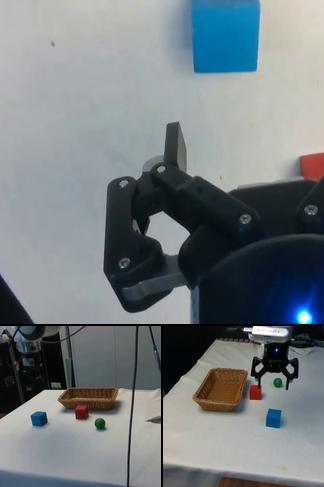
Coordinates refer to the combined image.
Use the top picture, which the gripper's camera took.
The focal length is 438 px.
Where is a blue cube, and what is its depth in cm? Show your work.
Position in the image: (225, 34)
Edges: (192, 35), (258, 35)
Size in pixels = 258 - 192 = 66 px
Real size ≈ 4.7 cm
Depth = focal length · real size / size in pixels = 438 · 4.7 / 66 = 31.2 cm
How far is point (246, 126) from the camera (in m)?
0.42
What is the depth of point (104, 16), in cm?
35.6
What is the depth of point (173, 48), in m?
0.37
